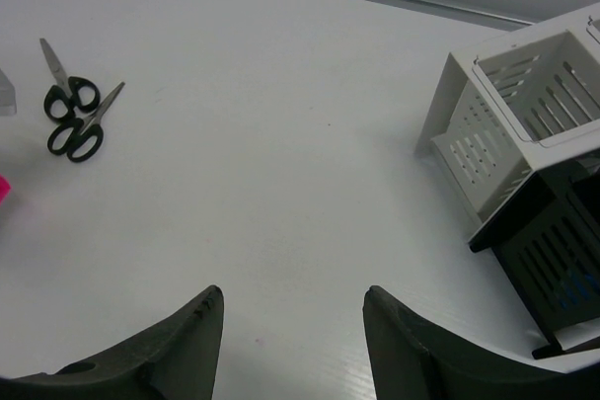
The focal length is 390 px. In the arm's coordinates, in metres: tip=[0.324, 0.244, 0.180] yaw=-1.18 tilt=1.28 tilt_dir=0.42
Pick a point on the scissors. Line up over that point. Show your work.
Scissors: pixel (86, 128)
Going straight down, the gripper lands at: (314, 360)
Gap right in the image ≈ -0.251 m
Gap up in the image ≈ 0.254 m
Image right, in the arm's axes = (cos(yaw), sin(yaw)) = (cos(-1.18), sin(-1.18)) = (0.381, -0.925)
Image up, in the arm's axes = (-sin(yaw), cos(yaw)) = (0.925, 0.381)
Move = gap right × image right + gap up × image up = -0.251 × (0.381, -0.925) + 0.254 × (0.925, 0.381) = (0.139, 0.329) m
Target = tip + move = (0.324, 0.244) + (0.139, 0.329) = (0.463, 0.573) m
Length of the move = √(0.139² + 0.329²) = 0.357 m
Lined up before moving (within 0.02 m)? 0.357 ≥ 0.02, so no
